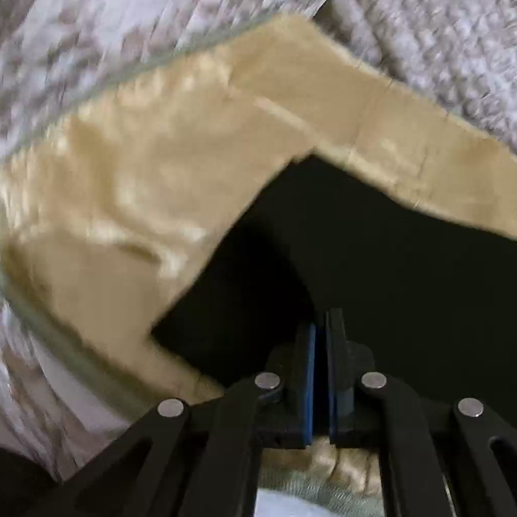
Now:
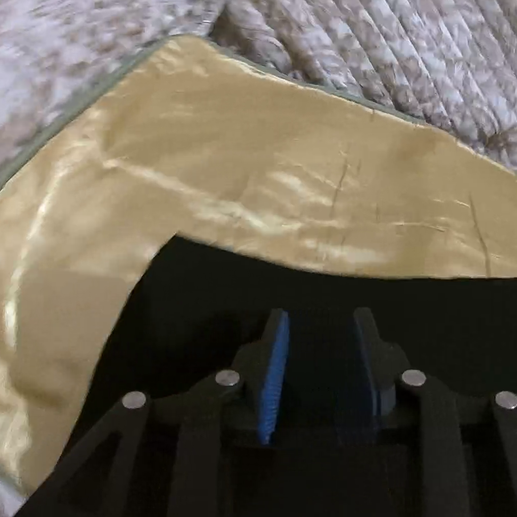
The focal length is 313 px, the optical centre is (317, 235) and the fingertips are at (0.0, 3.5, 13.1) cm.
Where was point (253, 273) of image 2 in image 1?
[368, 198]
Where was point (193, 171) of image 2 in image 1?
[310, 116]
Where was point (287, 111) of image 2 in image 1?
[381, 95]
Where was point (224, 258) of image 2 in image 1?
[348, 183]
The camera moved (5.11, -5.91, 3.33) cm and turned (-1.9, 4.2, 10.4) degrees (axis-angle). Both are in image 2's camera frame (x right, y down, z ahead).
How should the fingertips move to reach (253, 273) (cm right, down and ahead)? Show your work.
Match in image 1: (368, 198)
Lens distortion: small
With the camera's turn undone = (368, 198) rotated by (1.9, -4.2, -10.4) degrees = (337, 181)
Shift in y = 181 - 273 = -92 px
Pixels from centre = 181 - 235 = -54 px
Depth = (focal length * move down - pixels from centre * move ahead) / shift = (313 * (-5.91) - (-54) * 3.33) / (-92) = (-1849.83 - (-179.82)) / (-92) = -1670.01 / (-92) = 18.2 cm
Right of the camera = (x - centre x) * depth / focal length = (253 - 317) * 18.2 / 313 = -3.7 cm
Down from the camera = (y - centre y) * depth / focal length = (273 - 235) * 18.2 / 313 = 2.2 cm
From the fingertips = (right, down, depth) - fingertips = (-3.7, 2.2, 18.2) - (0.0, 3.5, 13.1) = (-3.7, -1.3, 5.1) cm
Between the fingers? no
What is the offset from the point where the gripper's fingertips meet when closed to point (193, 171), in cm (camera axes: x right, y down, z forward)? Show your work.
Match in image 1: (310, 116)
Lens distortion: too large to triangulate
Depth ≈ 22.5 cm
Right of the camera ≈ -9.6 cm
Down from the camera ≈ -4.9 cm
From the fingertips = (right, down, depth) - fingertips = (-9.6, -4.9, 22.5) - (0.0, 3.5, 13.1) = (-9.6, -8.4, 9.4) cm
Between the fingers? no
